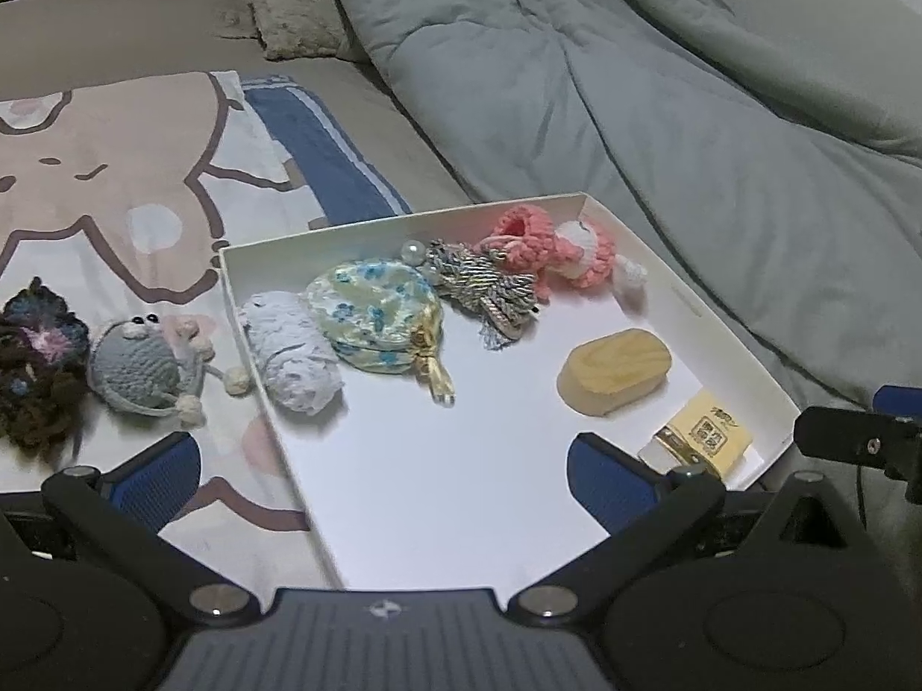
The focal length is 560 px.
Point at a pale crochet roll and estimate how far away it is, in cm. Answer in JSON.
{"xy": [292, 353], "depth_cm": 28.9}
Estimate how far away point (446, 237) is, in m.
0.406
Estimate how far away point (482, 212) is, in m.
0.413
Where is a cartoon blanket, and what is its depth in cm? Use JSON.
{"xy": [13, 182], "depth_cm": 40.9}
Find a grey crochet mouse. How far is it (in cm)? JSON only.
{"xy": [143, 364], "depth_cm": 27.7}
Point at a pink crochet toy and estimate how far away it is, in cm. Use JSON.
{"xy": [550, 249], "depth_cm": 38.4}
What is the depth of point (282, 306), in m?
0.311
